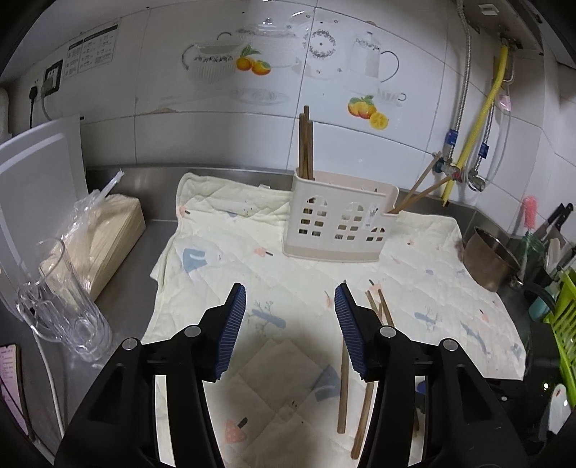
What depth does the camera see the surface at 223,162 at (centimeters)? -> 41.5
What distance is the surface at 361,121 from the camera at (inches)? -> 15.8
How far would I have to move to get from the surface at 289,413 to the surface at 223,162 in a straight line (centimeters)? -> 42.8
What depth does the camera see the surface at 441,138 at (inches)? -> 16.9
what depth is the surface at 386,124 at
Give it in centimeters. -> 40.7
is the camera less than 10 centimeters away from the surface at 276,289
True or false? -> false
